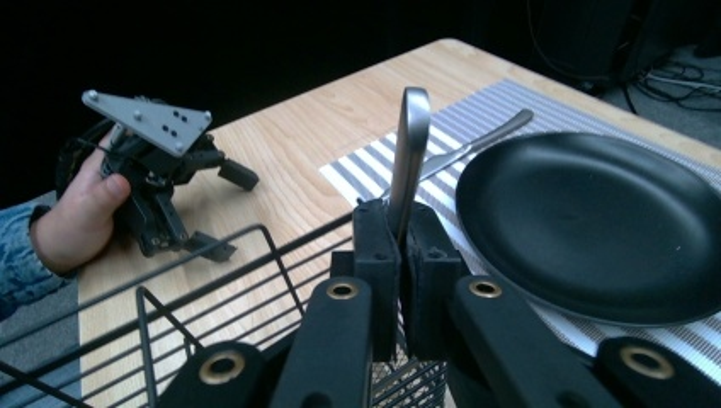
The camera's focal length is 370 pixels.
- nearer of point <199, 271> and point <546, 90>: point <199, 271>
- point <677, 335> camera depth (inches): 10
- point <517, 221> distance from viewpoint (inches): 13
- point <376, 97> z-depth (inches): 20
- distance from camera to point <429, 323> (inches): 3
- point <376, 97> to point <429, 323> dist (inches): 18
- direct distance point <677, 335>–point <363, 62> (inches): 50
